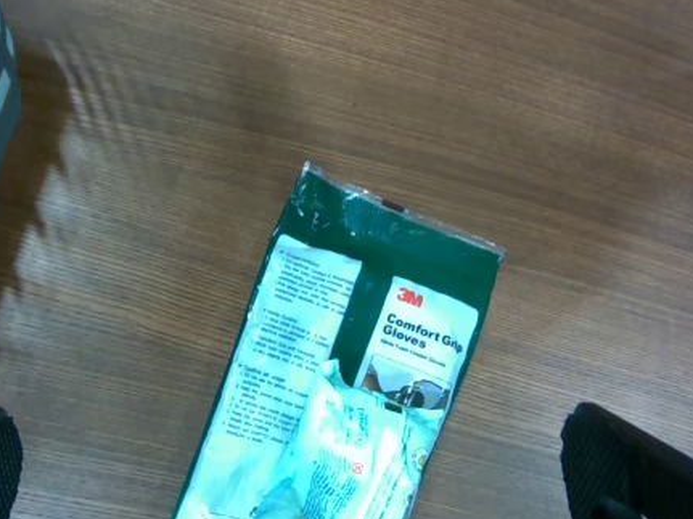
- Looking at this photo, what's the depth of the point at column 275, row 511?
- 10.6in
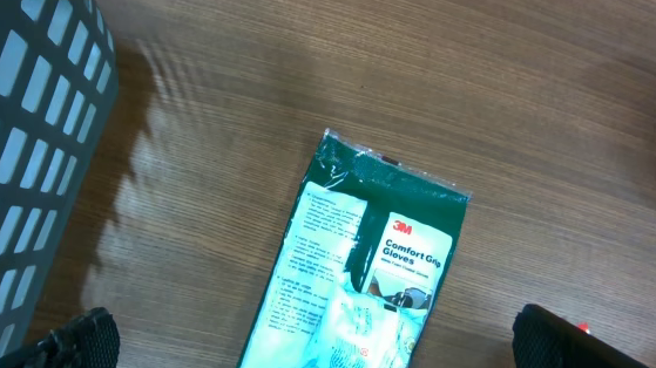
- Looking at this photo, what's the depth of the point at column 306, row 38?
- 13.0in
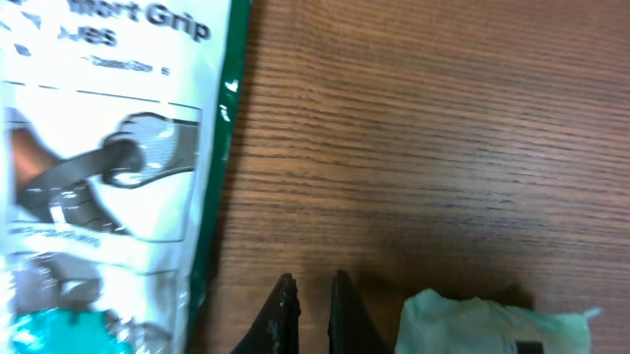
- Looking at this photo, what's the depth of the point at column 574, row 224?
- 5.3in
